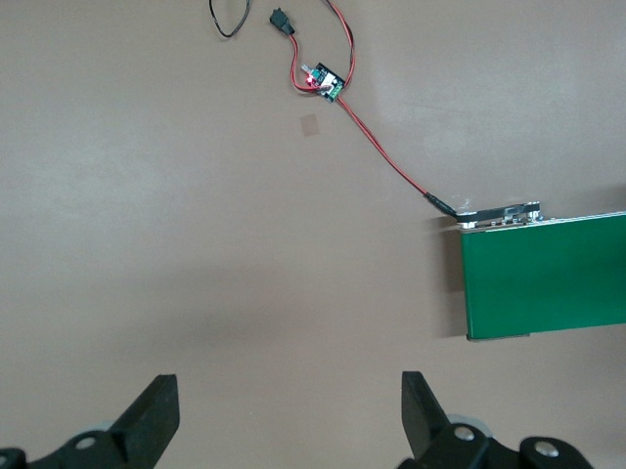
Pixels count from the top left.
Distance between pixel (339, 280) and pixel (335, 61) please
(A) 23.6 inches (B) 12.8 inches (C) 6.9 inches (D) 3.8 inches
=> B
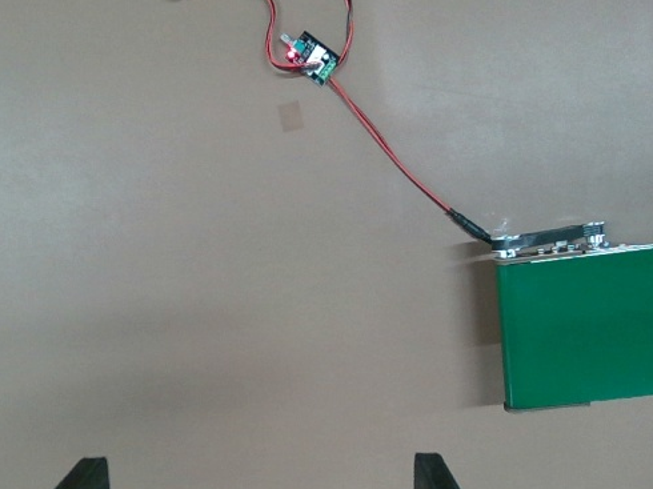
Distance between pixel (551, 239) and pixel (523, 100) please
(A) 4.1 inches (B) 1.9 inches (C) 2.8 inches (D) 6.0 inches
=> D
